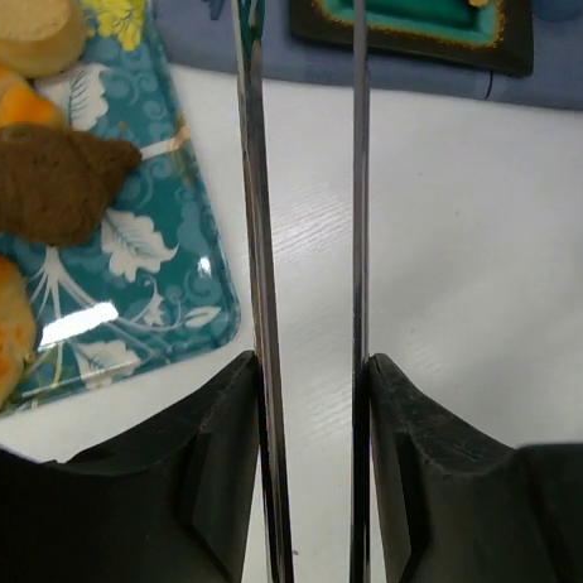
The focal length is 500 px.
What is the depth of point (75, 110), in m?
0.323
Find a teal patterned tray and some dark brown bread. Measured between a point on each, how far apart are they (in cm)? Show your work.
Teal patterned tray: at (134, 302), depth ~ 32.7 cm
Dark brown bread: at (42, 183), depth ~ 26.8 cm
Difference in the image plane ~ 6.9 cm
Depth difference = 32.7 - 26.8 = 5.9 cm
Straight-line distance = sqrt(difference in the image plane**2 + depth difference**2) = sqrt(6.9**2 + 5.9**2) = 9.1 cm
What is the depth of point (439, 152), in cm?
40.6
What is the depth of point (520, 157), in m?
0.429
